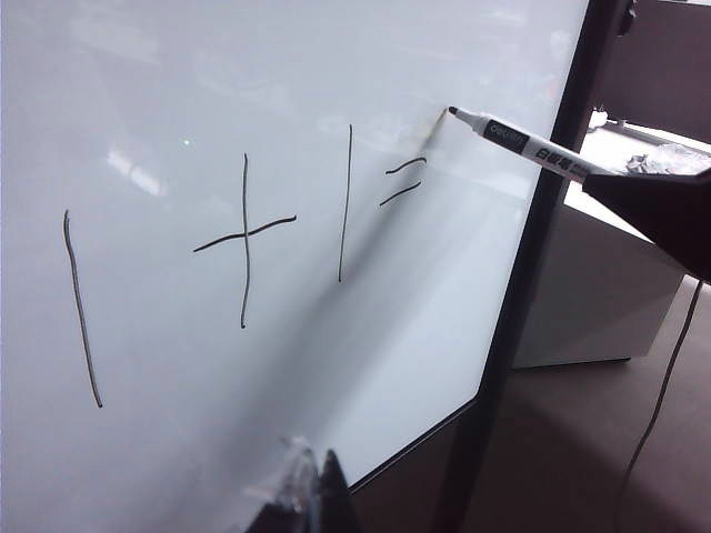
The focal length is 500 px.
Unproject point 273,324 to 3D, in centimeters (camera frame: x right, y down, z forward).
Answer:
(-5.9, 3.7, 32.4)

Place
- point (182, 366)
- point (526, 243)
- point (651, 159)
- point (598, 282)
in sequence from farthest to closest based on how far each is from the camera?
point (598, 282) → point (651, 159) → point (526, 243) → point (182, 366)

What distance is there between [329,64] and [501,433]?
1399mm

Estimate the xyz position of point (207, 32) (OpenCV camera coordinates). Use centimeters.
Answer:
(-6.7, -10.0, 21.5)

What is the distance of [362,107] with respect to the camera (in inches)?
11.60

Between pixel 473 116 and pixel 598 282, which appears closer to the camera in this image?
pixel 473 116

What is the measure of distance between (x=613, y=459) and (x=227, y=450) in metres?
1.386

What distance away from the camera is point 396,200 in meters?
0.353

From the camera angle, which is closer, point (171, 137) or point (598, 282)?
point (171, 137)

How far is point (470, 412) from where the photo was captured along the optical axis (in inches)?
26.25

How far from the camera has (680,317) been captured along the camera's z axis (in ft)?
6.695

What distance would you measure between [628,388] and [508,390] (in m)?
0.404

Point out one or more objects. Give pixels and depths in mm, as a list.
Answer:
- math problem (246, 240): 279 mm

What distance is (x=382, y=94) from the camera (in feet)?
0.986

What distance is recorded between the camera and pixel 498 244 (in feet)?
1.603

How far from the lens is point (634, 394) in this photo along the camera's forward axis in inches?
64.29

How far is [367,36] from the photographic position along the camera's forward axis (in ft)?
0.898

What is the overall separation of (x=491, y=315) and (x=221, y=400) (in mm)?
330
